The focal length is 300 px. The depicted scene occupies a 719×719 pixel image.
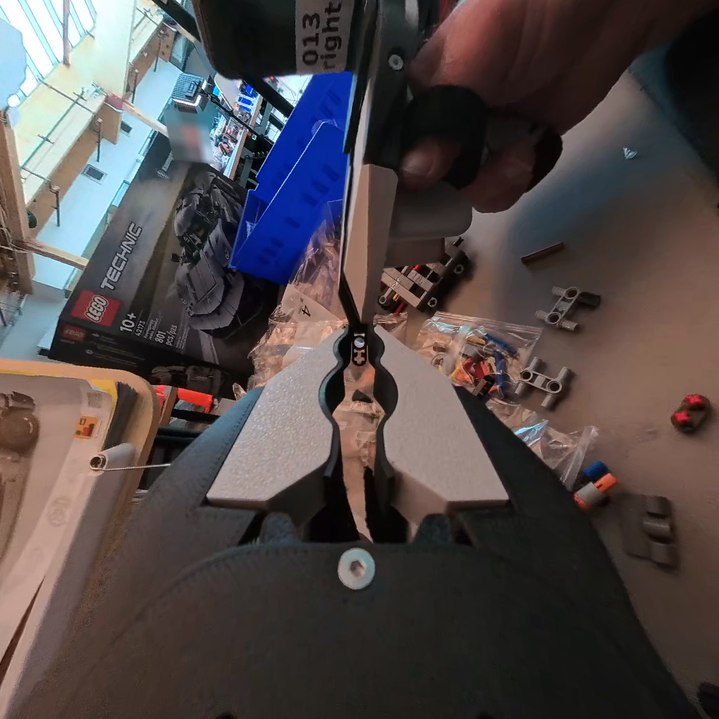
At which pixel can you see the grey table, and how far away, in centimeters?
(607, 218), 17.4 centimeters

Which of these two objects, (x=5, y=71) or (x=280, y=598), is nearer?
(x=280, y=598)

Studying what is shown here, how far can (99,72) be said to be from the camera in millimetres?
4982

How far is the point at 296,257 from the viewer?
0.494 meters

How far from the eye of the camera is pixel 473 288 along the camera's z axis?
0.757 ft

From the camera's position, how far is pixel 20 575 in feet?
0.658

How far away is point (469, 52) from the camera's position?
12.0cm

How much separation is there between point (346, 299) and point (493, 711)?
0.135 metres

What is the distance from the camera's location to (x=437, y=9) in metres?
0.148

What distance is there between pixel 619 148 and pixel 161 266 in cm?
53.0

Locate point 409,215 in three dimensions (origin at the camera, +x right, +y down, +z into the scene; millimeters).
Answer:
(23, -66, 139)

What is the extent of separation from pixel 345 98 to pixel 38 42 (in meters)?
7.512

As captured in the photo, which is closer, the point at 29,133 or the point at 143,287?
the point at 143,287

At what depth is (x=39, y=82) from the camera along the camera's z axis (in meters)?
4.635

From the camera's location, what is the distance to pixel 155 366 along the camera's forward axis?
438mm

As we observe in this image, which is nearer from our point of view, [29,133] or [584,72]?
[584,72]

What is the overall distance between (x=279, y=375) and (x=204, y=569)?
58 mm

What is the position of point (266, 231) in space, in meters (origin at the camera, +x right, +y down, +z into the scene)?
(-0.136, -0.187, 0.440)
